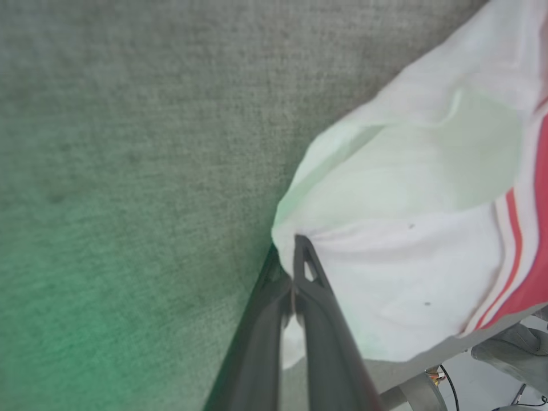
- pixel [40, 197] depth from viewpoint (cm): 6.0
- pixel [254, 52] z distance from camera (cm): 6.3
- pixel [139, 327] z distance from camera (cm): 8.3
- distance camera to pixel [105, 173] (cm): 6.3
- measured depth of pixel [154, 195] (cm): 7.0
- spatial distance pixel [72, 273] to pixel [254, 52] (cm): 6.7
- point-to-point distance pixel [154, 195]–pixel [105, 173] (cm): 1.1
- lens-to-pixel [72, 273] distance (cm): 6.9
